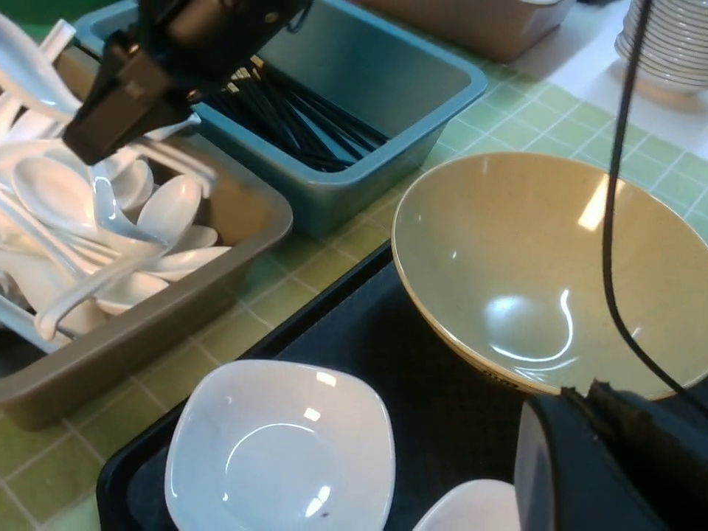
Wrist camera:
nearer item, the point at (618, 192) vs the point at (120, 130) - the point at (120, 130)
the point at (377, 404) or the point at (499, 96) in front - the point at (377, 404)
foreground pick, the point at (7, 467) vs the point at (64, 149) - the point at (7, 467)
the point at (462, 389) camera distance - 45.3 cm
